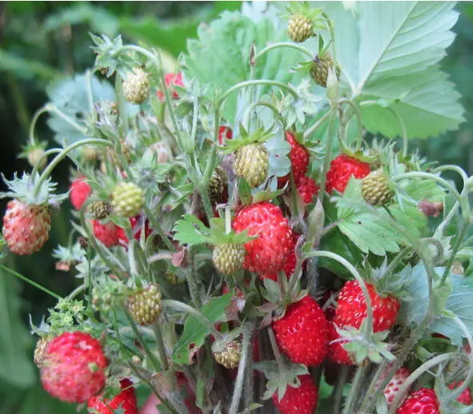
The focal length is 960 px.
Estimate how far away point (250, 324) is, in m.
0.21
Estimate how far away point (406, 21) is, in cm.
26.9
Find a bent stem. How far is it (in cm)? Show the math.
Pixel: (63, 156)
Edges: (33, 190), (98, 138)
Span in pixels = √((98 − 33)² + (190 − 138)²) = 83 px
Physical span ≈ 1.7 cm
Depth = focal length × physical span ÷ span in pixels = 960 × 1.7 ÷ 83 = 19.7 cm
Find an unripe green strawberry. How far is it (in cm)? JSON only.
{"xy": [252, 164], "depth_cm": 19.5}
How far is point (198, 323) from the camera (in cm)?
20.8
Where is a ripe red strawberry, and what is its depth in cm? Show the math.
Pixel: (266, 238)
Edges: (258, 203), (271, 272)
Span in pixels = √((271 − 258)² + (272 − 203)²) = 70 px
Physical span ≈ 1.5 cm
Depth = focal length × physical span ÷ span in pixels = 960 × 1.5 ÷ 70 = 20.6 cm
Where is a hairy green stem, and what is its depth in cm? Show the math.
Pixel: (327, 154)
Edges: (320, 203), (334, 109)
Span in pixels = √((334 − 320)² + (203 − 109)²) = 95 px
Physical span ≈ 2.1 cm
Depth = focal length × physical span ÷ span in pixels = 960 × 2.1 ÷ 95 = 21.2 cm
